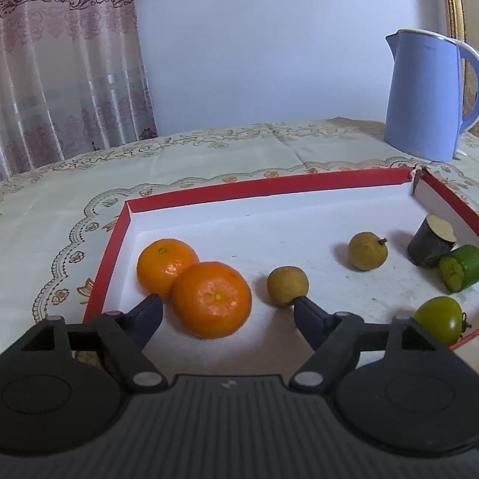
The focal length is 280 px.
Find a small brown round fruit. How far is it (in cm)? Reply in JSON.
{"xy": [287, 286], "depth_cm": 16.0}
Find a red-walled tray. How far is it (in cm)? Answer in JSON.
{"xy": [266, 186], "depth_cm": 24.7}
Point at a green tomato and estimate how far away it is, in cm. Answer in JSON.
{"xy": [439, 320], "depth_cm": 11.5}
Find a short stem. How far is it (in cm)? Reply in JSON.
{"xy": [382, 241], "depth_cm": 17.6}
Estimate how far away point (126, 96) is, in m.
1.03
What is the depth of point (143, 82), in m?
1.04
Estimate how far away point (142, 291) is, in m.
0.19
